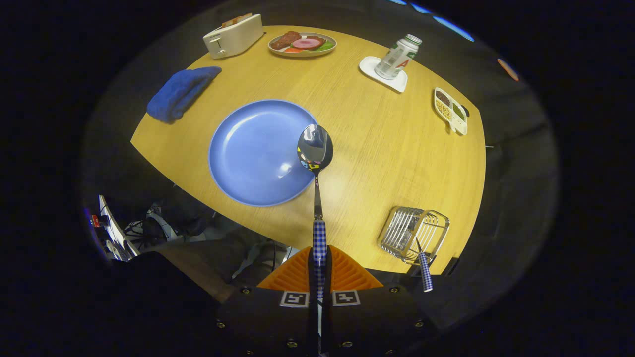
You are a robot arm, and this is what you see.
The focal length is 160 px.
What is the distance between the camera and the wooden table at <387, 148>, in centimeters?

approx. 30.4 centimeters

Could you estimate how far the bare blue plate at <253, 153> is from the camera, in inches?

approx. 10.8 inches

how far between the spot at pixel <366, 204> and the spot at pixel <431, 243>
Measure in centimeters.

approx. 21.8 centimeters

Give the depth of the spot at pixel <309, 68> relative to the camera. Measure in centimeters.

approx. 30.2 centimeters

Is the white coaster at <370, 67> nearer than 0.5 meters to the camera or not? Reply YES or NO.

YES

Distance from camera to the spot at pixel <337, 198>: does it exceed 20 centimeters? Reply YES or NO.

YES

